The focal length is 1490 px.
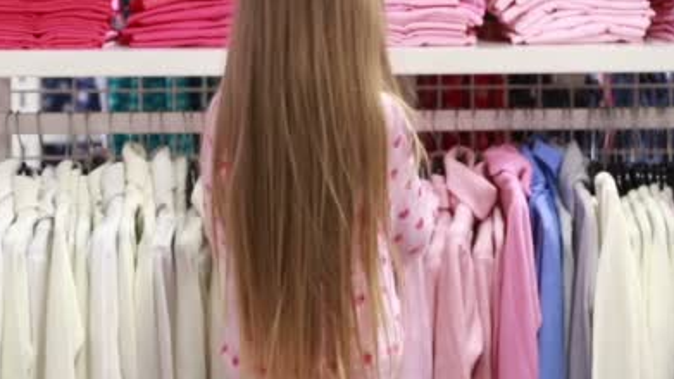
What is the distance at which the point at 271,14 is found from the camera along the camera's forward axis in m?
2.18

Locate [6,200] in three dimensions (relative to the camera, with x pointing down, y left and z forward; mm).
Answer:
(21, 623, 2777)

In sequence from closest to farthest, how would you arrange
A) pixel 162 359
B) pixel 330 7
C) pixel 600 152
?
1. pixel 330 7
2. pixel 162 359
3. pixel 600 152

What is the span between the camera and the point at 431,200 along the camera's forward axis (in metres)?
2.76

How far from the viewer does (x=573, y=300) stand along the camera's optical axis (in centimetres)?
279

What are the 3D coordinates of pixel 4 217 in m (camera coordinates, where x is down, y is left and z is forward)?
(0.05, 0.61, 2.71)

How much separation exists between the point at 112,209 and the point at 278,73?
2.28 feet

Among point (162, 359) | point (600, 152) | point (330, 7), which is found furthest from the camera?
point (600, 152)

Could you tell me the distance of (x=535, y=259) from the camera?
2.77 metres

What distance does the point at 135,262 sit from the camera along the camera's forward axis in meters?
2.70

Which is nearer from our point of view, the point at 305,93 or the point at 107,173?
the point at 305,93

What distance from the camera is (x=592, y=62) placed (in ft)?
9.46

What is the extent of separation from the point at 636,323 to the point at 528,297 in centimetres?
21

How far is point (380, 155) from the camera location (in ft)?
7.40

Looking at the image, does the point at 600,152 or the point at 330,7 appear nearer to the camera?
the point at 330,7

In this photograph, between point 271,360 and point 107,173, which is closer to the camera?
point 271,360

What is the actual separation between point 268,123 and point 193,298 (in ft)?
1.86

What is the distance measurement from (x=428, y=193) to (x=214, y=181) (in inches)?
19.2

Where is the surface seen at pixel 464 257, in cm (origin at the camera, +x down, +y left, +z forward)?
(12, -23, 271)

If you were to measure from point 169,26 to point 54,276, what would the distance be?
0.58 metres

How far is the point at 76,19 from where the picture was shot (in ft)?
9.54

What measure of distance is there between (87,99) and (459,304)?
2008 millimetres

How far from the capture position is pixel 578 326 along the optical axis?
2785 mm
